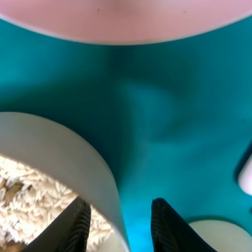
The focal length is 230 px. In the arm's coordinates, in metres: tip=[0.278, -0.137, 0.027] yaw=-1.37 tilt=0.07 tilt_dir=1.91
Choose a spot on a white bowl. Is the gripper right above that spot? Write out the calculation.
White bowl: at (37, 150)
Spot straight below the gripper: (119, 198)
Gap right in the image ≈ -0.031 m
Gap up in the image ≈ 0.026 m
Image right, in the arm's axes = (cos(yaw), sin(yaw)) = (cos(-1.37), sin(-1.37)) = (0.199, -0.980)
Image up, in the arm's axes = (-sin(yaw), cos(yaw)) = (0.980, 0.199)
Move = gap right × image right + gap up × image up = -0.031 × (0.199, -0.980) + 0.026 × (0.980, 0.199) = (0.019, 0.036) m
Target = tip + move = (0.278, -0.137) + (0.019, 0.036) = (0.297, -0.101) m
Distance to move = √(0.019² + 0.036²) = 0.041 m
Lined up (within 0.02 m)? 0.041 ≥ 0.02, so no
